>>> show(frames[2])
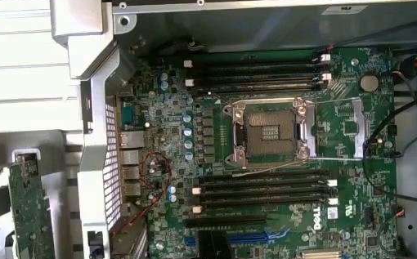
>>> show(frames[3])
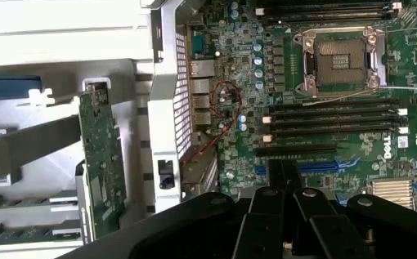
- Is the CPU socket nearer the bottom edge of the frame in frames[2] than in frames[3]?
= yes
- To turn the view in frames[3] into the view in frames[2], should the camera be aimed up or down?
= up
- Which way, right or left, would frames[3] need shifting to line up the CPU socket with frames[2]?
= left
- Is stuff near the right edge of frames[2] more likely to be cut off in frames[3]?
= yes
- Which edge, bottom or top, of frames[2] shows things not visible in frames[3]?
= top
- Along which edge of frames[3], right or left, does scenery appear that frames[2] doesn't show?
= left
